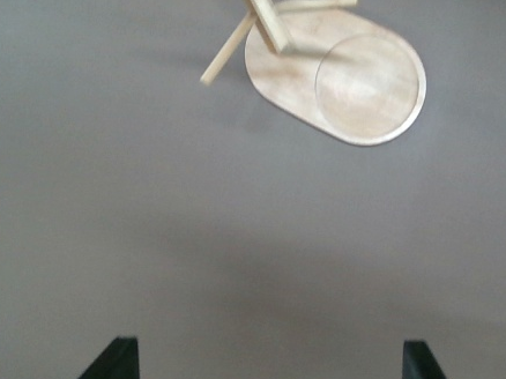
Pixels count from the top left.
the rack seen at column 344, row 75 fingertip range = 41 centimeters
